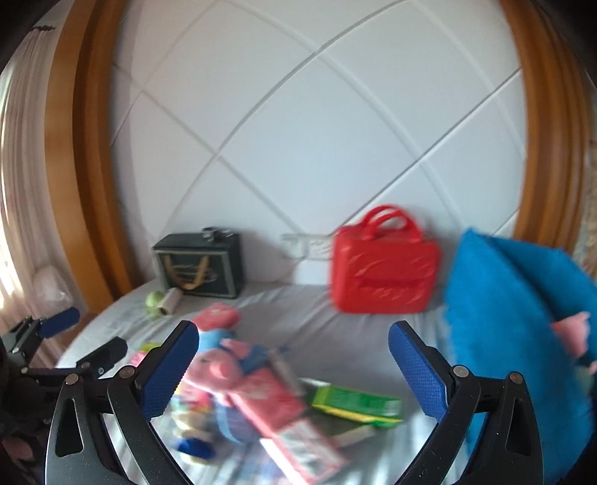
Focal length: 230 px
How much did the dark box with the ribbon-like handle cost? I can't tell what it cost from the photo.
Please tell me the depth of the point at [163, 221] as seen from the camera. Approximately 0.728 metres.
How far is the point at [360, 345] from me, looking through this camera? It's about 0.514 metres away.
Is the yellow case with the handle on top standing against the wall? There is a case with a top handle by the wall, but it's red rather than yellow.
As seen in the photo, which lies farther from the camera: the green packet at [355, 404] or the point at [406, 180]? the point at [406, 180]
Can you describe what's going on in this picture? Black gripper arms with blue pads reach over a grey-covered surface scattered with soft toys and packets, with bags and a box set near a white wall marked with diagonal lines.
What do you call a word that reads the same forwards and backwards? It's called a palindrome, like "level".
